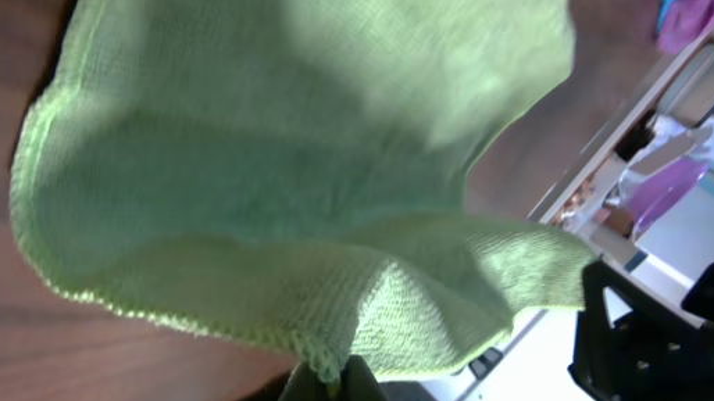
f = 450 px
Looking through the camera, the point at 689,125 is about 110.2 cm away.
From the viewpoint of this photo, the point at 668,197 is 151.8 cm away.
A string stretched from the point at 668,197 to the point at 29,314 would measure 177.3 cm.
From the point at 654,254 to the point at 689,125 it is 152.7 cm.
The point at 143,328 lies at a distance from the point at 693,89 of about 129.4 cm.
